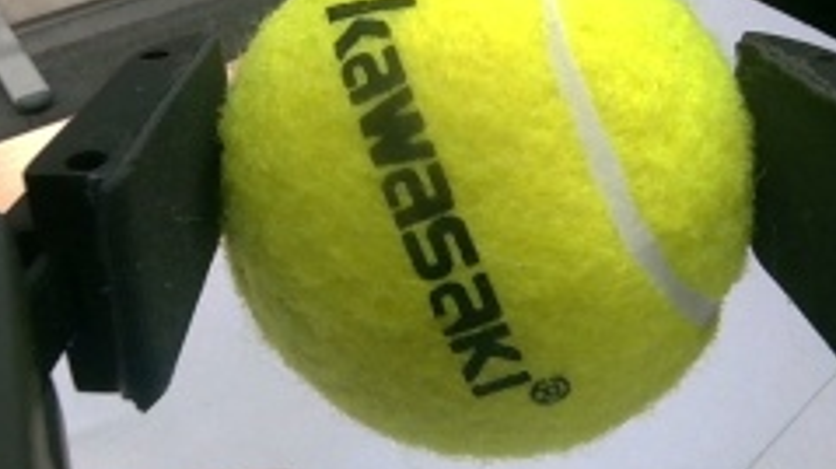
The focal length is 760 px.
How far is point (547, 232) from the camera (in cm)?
8.3
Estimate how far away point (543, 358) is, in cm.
8.7
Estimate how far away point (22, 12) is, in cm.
176.5
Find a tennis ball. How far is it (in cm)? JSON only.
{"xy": [484, 124], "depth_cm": 8.2}
